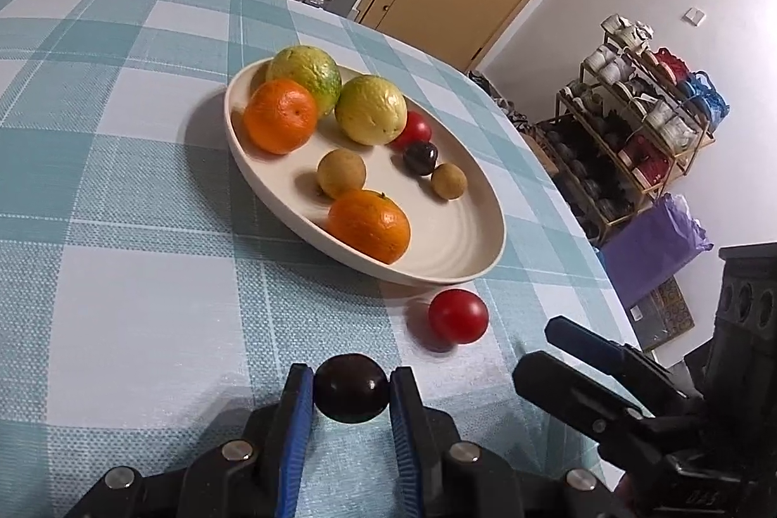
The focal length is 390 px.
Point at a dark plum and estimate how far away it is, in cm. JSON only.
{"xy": [351, 389], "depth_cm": 12.8}
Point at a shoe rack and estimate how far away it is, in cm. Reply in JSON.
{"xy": [639, 125], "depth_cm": 138.3}
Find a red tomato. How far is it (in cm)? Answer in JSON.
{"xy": [458, 315], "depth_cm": 20.8}
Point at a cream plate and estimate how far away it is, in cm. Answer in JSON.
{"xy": [463, 252], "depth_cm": 26.8}
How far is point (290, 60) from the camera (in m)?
0.230
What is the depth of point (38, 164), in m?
0.152
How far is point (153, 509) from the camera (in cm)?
5.9
